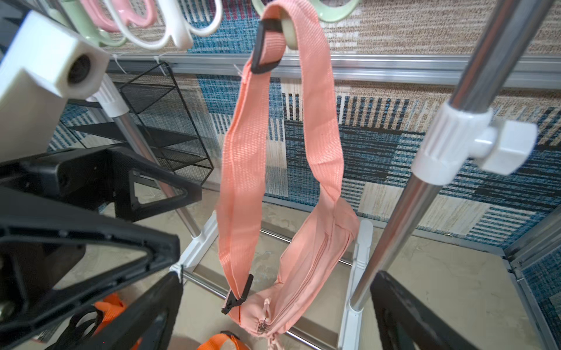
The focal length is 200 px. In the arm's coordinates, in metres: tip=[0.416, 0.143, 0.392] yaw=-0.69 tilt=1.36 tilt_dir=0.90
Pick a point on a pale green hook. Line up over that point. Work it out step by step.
Pale green hook: pixel (336, 13)
Going straight down, the gripper lands: below the image
Offset right in the image ≈ 0.100 m
Offset up in the image ≈ 0.351 m
Image right, in the arm's axes = (cos(yaw), sin(yaw)) = (cos(-0.69), sin(-0.69)) = (0.771, -0.637)
Image up, in the arm's axes = (-sin(yaw), cos(yaw)) = (0.637, 0.771)
Move = offset right × image right + offset up × image up = 0.100 × (0.771, -0.637) + 0.351 × (0.637, 0.771) = (0.301, 0.207) m
Target = tip + move = (0.416, 0.143) + (0.301, 0.207) = (0.717, 0.350) m
Distance to move = √(0.301² + 0.207²) = 0.365 m
Lined up already (within 0.02 m)? 0.365 ≥ 0.02, so no
